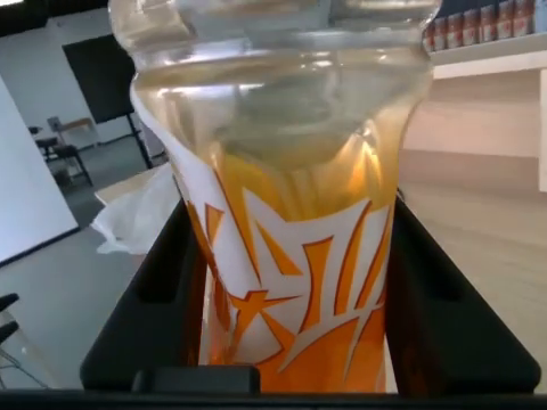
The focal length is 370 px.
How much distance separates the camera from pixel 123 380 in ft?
0.21

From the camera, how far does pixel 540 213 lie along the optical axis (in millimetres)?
440

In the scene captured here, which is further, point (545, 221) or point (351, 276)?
point (545, 221)

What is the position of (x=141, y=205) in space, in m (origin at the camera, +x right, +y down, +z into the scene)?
(-0.260, 0.002, 0.727)

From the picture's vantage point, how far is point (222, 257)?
3.27 inches

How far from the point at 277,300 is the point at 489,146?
0.66 meters

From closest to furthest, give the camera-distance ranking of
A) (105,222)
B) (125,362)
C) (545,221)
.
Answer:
(125,362) < (545,221) < (105,222)

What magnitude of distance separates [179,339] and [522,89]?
63.3 cm

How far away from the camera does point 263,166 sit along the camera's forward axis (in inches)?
2.93

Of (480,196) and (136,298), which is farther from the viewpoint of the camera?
(480,196)

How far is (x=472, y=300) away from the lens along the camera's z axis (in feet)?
0.26

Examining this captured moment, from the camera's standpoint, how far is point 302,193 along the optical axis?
0.250ft

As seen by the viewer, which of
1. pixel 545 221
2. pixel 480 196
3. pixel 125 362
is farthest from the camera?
pixel 480 196

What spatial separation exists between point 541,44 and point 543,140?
0.380 feet

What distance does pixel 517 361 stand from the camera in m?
0.07

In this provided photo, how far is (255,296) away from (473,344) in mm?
44

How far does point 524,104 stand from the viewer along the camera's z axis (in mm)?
552

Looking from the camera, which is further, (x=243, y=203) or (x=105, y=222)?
(x=105, y=222)

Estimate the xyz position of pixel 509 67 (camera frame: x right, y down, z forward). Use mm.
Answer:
(286, -166, 461)

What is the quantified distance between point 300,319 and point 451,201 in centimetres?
50.1

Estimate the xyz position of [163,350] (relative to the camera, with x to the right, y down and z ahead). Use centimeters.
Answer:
(-2.0, 2.7, 6.8)

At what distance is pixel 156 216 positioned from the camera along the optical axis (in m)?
0.73

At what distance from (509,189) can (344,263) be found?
0.52 meters
